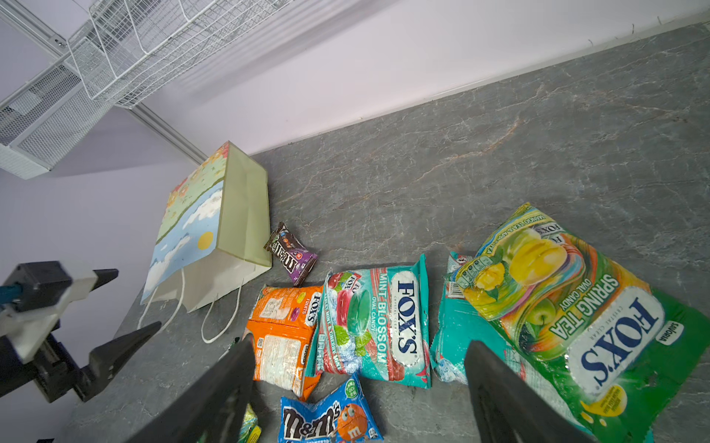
The range from the camera to the snacks located at (380,326) is twenty-nine centimetres.
In reality, the snacks located at (380,326) is fourteen centimetres wide.
